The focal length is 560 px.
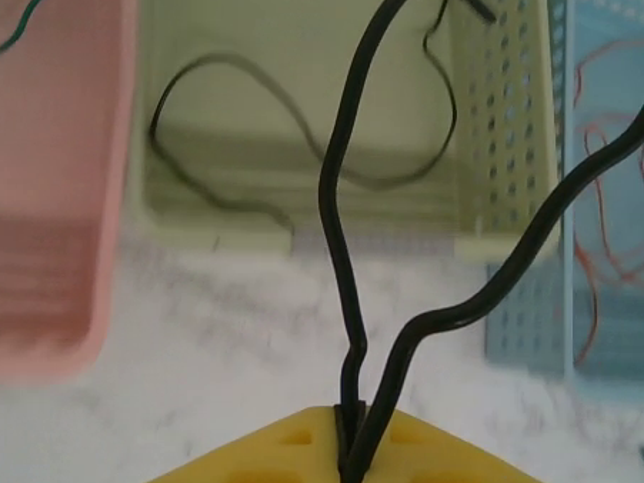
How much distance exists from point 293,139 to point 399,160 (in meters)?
0.07

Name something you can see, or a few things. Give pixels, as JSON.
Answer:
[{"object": "black cable", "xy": [330, 213]}, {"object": "dark wire", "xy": [242, 63]}]

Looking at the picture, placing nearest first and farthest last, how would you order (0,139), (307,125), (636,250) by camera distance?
(0,139) < (307,125) < (636,250)

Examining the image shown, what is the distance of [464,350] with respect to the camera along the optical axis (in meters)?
0.35

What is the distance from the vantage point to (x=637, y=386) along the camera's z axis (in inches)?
11.22

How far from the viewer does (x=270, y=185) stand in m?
0.32

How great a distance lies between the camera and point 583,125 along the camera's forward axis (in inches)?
15.89

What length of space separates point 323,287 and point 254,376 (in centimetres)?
6.3

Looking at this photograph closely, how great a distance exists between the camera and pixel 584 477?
1.185 ft

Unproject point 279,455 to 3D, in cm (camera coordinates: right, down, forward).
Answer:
(-0.6, 2.9, 7.4)

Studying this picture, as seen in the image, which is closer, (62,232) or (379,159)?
(62,232)

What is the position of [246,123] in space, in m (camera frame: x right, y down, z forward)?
(-0.042, -0.066, 0.320)

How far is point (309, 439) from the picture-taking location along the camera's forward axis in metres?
0.08

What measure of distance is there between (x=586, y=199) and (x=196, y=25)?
28.5 cm

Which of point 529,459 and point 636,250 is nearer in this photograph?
point 529,459

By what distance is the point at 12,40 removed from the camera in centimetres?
28.5

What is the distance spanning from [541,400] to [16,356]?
30.9 centimetres

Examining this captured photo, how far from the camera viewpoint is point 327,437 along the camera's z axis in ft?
0.26
